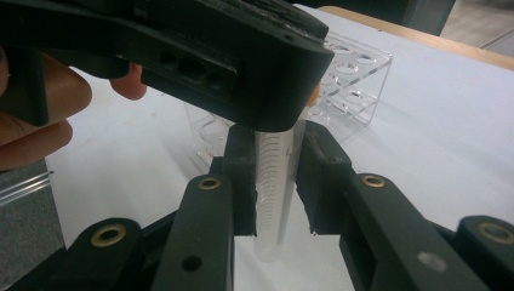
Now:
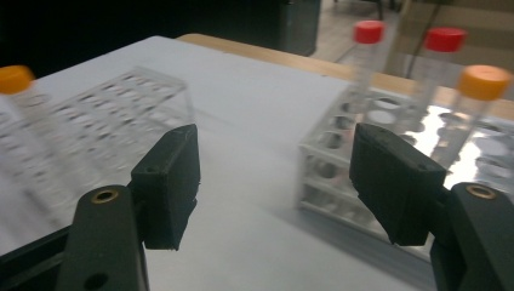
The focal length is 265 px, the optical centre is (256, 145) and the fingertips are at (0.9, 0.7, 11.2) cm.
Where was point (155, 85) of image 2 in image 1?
[352, 54]
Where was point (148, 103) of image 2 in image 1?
[351, 74]
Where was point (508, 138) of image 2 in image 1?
out of view
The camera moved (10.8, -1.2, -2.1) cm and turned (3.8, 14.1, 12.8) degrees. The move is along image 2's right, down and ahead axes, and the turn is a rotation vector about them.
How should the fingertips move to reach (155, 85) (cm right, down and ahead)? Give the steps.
Match in image 1: (352, 54)
Lens distortion: small
Without the rotation = (352, 54) rotated by (-3.8, -14.1, -12.8) degrees = (264, 66)
Parallax in x = 264 − 155 = 109 px
Pixels from centre = 264 − 256 = 8 px
Depth = (focal length × move right − pixels from centre × move ahead) / parallax = (265 × 10.8 − 8 × (-2.1)) / 109 = (2862 − (-16.8)) / 109 = 2878.8 / 109 = 26.4 cm
Right of the camera = (x − centre x) × depth / focal length = (155 − 256) × 26.4 / 265 = -10.1 cm
Down from the camera = (y − centre y) × depth / focal length = (85 − 145) × 26.4 / 265 = -6.0 cm
From the fingertips = (right, down, depth) − fingertips = (-10.1, -6.0, 26.4) − (0.9, 0.7, 11.2) = (-11.0, -6.7, 15.2) cm
Would closing now pinch that exact spot? no
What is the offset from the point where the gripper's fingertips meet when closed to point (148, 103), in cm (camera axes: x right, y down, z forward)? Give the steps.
Match in image 1: (351, 74)
Lens distortion: small
Without the rotation = (351, 74) rotated by (-3.8, -14.1, -12.8) degrees = (267, 84)
Parallax in x = 267 − 148 = 119 px
Pixels from centre = 267 − 256 = 11 px
Depth = (focal length × move right − pixels from centre × move ahead) / parallax = (265 × 10.8 − 11 × (-2.1)) / 119 = (2862 − (-23.1)) / 119 = 2885.1 / 119 = 24.2 cm
Right of the camera = (x − centre x) × depth / focal length = (148 − 256) × 24.2 / 265 = -9.9 cm
Down from the camera = (y − centre y) × depth / focal length = (103 − 145) × 24.2 / 265 = -3.8 cm
From the fingertips = (right, down, depth) − fingertips = (-9.9, -3.8, 24.2) − (0.9, 0.7, 11.2) = (-10.8, -4.5, 13.0) cm
Would closing now pinch that exact spot? no
